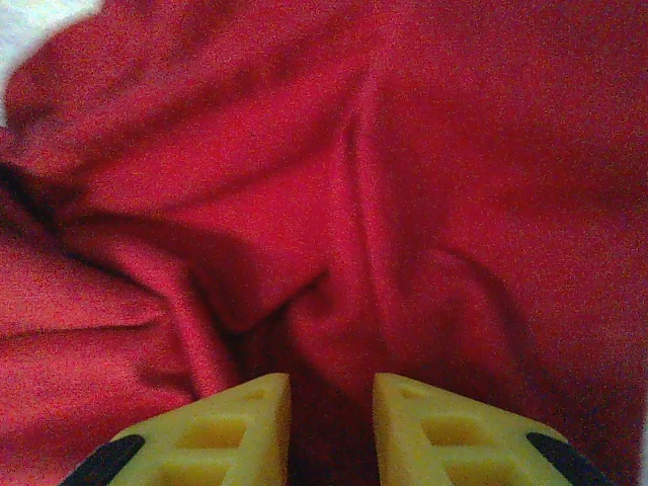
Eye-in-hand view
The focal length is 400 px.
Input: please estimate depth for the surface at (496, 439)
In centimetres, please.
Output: Roughly 6.2 centimetres.
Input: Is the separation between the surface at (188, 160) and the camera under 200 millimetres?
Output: Yes.
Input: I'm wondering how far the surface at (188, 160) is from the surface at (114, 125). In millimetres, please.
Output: Somewhere around 26 millimetres.
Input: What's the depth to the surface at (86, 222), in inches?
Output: Close to 5.0 inches.
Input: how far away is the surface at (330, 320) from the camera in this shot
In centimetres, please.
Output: Somewhere near 10.3 centimetres.
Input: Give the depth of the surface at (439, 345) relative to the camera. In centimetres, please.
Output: Looks like 9.7 centimetres.
